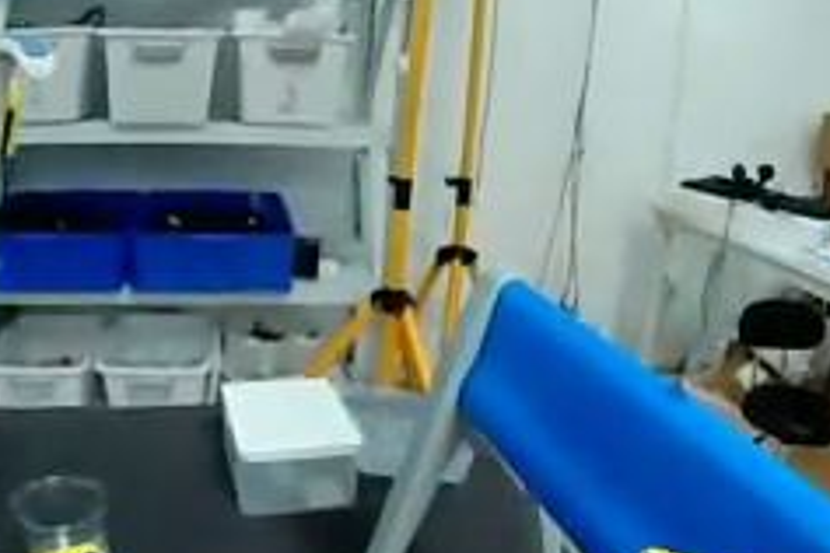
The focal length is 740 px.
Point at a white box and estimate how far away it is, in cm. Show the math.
Location: (285, 428)
Edge pixels: (225, 450), (358, 440)
Size in pixels = √((358 - 225)² + (450 - 440)²) = 133 px
Real size ≈ 10.9 cm
Depth = focal length · real size / size in pixels = 740 · 10.9 / 133 = 60.6 cm
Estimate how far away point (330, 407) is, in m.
0.653
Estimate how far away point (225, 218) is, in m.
2.174
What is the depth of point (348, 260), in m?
2.265
